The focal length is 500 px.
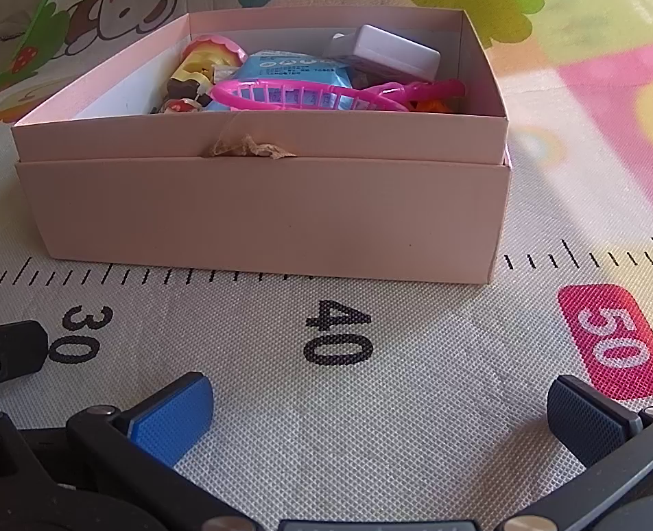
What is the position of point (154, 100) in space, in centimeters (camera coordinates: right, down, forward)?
(-10.9, -10.1, 29.5)

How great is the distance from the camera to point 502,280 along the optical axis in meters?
0.194

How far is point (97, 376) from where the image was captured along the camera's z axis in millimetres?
167

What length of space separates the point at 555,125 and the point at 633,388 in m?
0.201

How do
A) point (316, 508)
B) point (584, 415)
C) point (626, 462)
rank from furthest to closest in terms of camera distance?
point (316, 508)
point (584, 415)
point (626, 462)

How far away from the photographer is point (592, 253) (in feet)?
0.668

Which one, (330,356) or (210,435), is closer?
(210,435)

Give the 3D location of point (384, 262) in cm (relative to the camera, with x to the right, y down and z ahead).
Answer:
(2.1, -0.1, 18.9)

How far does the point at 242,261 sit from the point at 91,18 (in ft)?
2.160

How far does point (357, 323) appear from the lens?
0.594 feet

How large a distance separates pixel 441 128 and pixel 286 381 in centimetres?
9.5

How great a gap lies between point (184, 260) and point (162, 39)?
6.86 inches

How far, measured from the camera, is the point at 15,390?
162 millimetres

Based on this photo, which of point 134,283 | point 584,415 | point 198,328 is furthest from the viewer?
point 134,283

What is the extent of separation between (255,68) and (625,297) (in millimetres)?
205

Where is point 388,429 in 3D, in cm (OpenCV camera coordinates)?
(1.8, 4.9, 14.7)

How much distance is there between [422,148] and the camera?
15.9 centimetres

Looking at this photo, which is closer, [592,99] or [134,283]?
[134,283]

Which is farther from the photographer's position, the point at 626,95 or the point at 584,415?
the point at 626,95

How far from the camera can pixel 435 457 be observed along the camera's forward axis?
0.137m

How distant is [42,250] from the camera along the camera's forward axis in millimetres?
226

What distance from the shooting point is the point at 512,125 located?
0.300 m

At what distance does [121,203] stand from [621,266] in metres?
0.210
